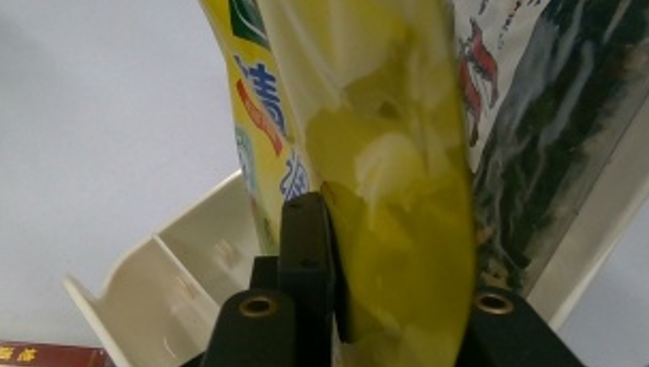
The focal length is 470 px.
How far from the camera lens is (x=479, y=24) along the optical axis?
0.160 metres

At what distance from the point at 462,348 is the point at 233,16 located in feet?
0.244

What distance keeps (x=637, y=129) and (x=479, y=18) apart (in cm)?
7.3

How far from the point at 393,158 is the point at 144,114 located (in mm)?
304

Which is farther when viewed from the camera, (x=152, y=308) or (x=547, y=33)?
(x=152, y=308)

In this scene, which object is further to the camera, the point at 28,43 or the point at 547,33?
the point at 28,43

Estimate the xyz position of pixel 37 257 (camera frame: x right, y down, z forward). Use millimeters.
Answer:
(-163, 42, 254)

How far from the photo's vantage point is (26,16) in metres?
0.410

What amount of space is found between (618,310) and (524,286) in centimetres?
13.6

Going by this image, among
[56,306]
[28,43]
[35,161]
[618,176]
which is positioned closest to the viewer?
[618,176]

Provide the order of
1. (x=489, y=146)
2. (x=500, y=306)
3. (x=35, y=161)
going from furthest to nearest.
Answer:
1. (x=35, y=161)
2. (x=489, y=146)
3. (x=500, y=306)

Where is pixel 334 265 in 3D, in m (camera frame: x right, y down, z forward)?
(0.002, 0.015, 0.082)

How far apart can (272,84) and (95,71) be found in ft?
1.044

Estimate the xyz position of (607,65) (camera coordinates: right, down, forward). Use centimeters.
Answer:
(6.2, -2.6, 10.4)

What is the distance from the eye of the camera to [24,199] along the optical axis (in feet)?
0.919

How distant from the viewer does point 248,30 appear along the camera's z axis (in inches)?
3.65

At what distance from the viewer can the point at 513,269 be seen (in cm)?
14.4

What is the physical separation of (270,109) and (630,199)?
91mm

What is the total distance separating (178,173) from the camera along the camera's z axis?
0.293m

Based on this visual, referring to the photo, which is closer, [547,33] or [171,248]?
[547,33]

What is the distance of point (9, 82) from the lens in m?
0.352

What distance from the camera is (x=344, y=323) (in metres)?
0.080

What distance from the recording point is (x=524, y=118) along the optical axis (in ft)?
0.422
